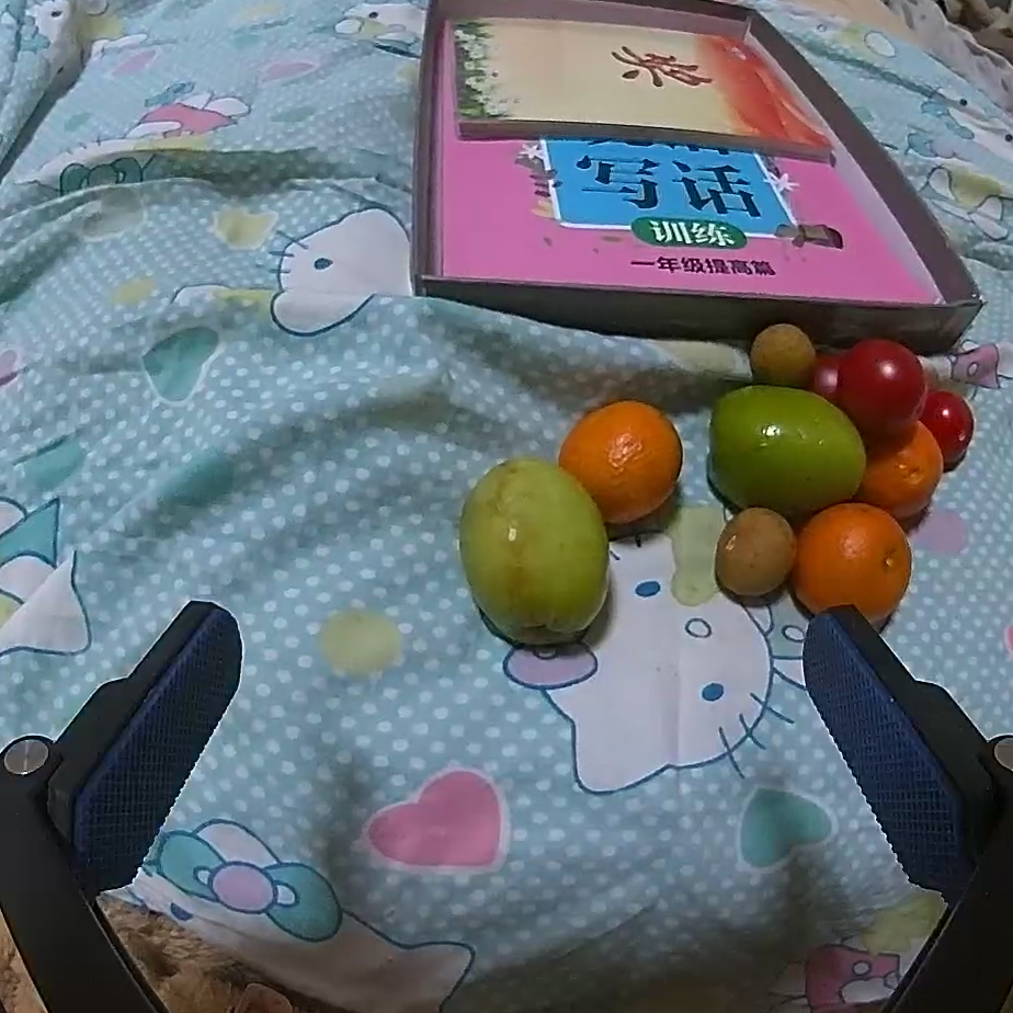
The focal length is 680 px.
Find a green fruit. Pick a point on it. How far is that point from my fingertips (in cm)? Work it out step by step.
Where the fingertips would meet: pixel (528, 592), depth ≈ 13.1 cm
Green fruit: pixel (533, 543), depth ≈ 16.9 cm
Ahead = object depth - fingertip depth = 16.9 - 13.1 = 3.8 cm
Right of the fingertips ≈ 0.1 cm
Down from the fingertips ≈ -0.3 cm
Total distance = √(ahead² + right² + down²) = √(3.8² + 0.1² + (-0.3)²) = 3.8 cm
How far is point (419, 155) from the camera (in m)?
0.25
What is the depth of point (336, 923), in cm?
13.1
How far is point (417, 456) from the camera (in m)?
0.19
